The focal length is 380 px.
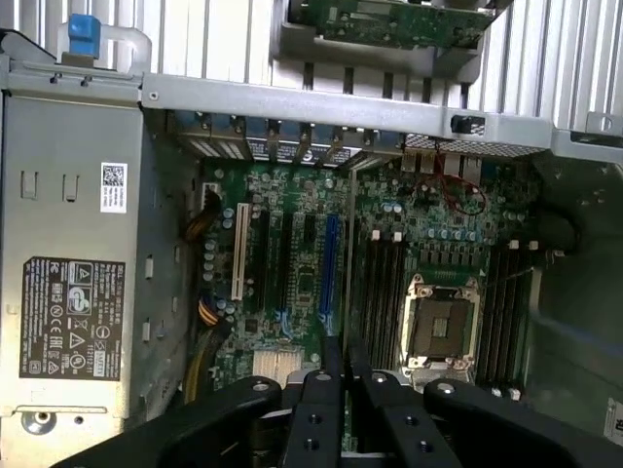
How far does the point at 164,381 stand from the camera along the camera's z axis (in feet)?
0.93

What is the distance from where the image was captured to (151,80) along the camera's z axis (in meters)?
0.19

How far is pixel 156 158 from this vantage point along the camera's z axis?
0.734 ft

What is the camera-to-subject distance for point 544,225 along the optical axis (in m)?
0.36

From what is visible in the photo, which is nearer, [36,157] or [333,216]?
[36,157]

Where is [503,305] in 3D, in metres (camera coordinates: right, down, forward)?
(0.192, 0.067, 0.379)

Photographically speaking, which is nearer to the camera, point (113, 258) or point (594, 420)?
point (113, 258)

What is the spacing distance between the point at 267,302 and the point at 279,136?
172 mm

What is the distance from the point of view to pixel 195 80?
19.3 cm

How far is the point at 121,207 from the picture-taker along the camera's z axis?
7.82 inches

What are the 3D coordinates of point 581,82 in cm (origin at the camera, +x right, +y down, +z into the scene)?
(28.3, -16.3, 39.6)

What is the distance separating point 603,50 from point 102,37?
1.536ft

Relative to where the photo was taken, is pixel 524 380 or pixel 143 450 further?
pixel 524 380

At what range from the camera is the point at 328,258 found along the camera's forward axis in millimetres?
358

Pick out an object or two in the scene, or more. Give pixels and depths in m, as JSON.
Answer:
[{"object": "power supply", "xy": [67, 195], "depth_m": 0.195}]

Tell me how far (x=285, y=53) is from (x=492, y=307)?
12.48 inches

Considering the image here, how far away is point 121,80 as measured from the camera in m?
0.19

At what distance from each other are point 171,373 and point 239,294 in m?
0.08
